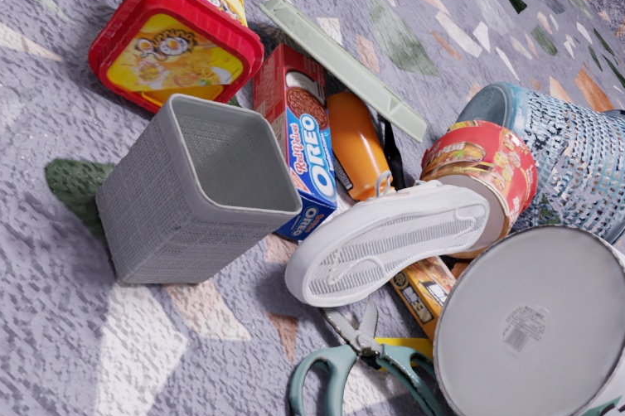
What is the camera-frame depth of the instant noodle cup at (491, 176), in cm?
85.6
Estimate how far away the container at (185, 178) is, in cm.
53.7
